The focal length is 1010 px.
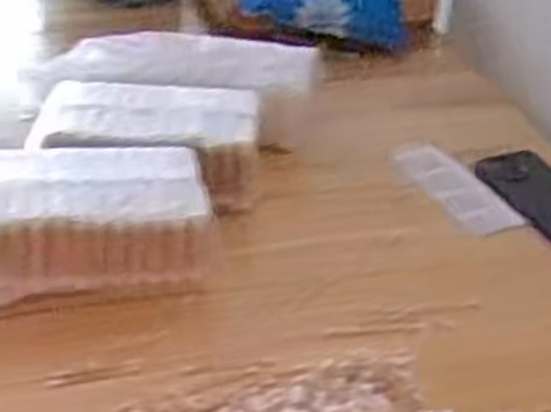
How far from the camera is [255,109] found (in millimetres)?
926

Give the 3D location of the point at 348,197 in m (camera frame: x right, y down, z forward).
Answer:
(0.066, -0.007, 0.909)

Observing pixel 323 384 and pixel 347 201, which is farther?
pixel 347 201

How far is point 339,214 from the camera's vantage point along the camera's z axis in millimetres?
886

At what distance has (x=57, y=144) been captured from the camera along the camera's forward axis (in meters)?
0.872

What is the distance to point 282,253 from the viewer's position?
83.8 cm

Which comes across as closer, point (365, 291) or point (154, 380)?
point (154, 380)

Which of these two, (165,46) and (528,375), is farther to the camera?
(165,46)

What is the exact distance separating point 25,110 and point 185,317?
37.4cm

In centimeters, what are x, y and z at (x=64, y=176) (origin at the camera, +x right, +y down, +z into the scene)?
(-17.4, -2.5, 83.0)

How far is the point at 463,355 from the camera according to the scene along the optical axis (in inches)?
29.91

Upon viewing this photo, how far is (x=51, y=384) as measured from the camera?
2.359 feet

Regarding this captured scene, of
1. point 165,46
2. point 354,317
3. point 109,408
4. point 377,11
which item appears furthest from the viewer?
point 377,11

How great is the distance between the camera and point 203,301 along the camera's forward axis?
0.794 meters

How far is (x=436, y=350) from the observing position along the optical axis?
2.509ft

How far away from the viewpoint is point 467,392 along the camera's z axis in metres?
0.730

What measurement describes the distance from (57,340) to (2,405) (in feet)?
0.224

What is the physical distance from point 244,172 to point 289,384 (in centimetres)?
22.9

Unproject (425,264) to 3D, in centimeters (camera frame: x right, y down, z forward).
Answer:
(12.6, 4.9, 84.3)

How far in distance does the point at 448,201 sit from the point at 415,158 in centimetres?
10.0

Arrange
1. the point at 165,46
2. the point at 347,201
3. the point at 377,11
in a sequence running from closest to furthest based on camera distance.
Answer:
the point at 347,201, the point at 165,46, the point at 377,11

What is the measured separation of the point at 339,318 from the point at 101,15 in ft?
2.018

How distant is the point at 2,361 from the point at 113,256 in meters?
0.119
